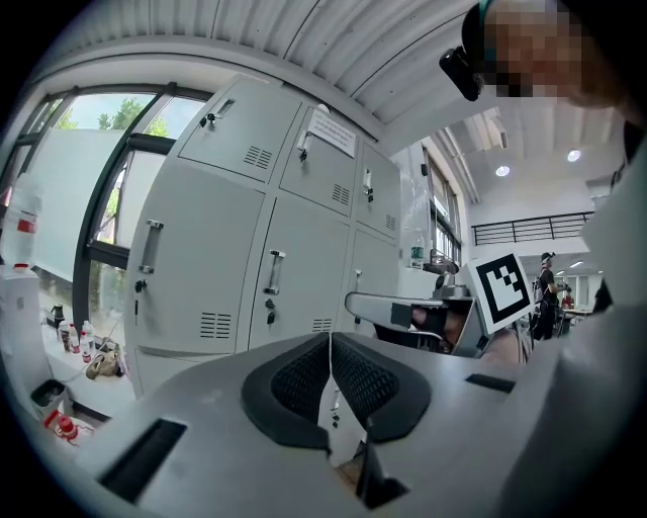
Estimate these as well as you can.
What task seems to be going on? Possibly using hand-held grippers near lockers
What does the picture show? A fisheye view past a gripper's dark jaws shows grey metal lockers beside windows, with people in a large bright room.
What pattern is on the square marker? It has a blocky black and white pattern, like a fiducial tag.
At what distance from the camera does the point at (439, 288) appear, in centimetres? A rough figure will do. 17 cm.
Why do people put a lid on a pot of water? So it boils faster
which is nearer, the door handle at (273, 271) or the point at (458, 236) The door handle at (273, 271).
